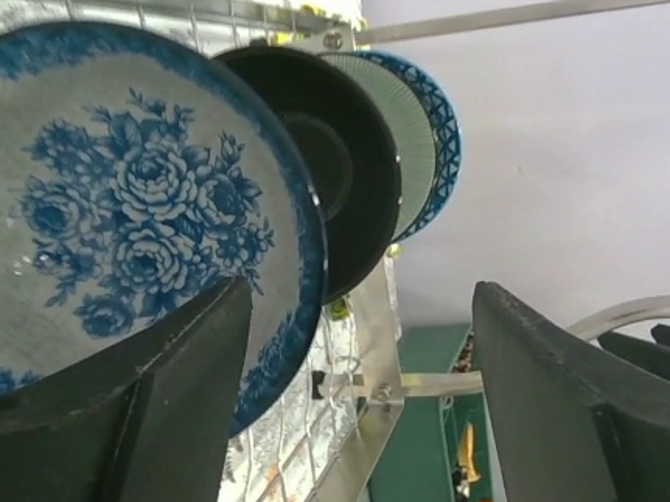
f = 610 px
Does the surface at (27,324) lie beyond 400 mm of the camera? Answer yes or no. No.
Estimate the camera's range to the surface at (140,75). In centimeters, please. 16.9
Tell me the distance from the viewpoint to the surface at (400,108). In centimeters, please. 31.6
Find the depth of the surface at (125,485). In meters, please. 0.080
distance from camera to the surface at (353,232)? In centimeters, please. 25.8
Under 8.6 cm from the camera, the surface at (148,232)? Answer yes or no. No.
